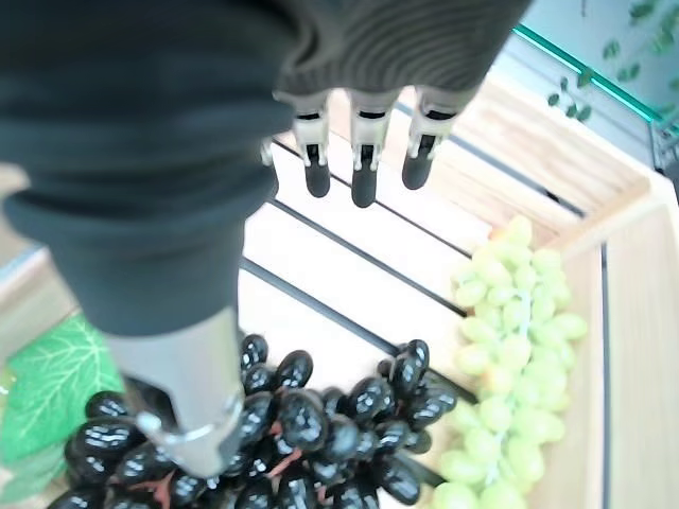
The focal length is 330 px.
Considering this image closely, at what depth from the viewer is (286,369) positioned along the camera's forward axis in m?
0.22

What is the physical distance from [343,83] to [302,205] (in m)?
0.26

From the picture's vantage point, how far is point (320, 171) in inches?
6.40

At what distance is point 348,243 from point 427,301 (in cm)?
9.3

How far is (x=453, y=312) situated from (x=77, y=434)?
0.29m

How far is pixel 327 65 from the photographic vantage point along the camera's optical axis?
0.07 meters

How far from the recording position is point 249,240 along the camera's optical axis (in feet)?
0.98

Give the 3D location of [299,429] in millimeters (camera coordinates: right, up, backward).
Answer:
(-13, -83, -174)

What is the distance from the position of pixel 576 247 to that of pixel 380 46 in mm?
354

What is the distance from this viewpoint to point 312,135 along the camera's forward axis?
0.459 ft

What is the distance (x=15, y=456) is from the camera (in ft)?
0.59

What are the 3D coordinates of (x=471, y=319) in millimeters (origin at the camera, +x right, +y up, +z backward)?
(131, -45, -300)

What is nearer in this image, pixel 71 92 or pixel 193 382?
pixel 71 92

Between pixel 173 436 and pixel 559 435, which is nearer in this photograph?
pixel 173 436

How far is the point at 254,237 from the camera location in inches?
11.87

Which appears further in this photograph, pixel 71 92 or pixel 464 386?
pixel 464 386

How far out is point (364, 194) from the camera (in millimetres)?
174
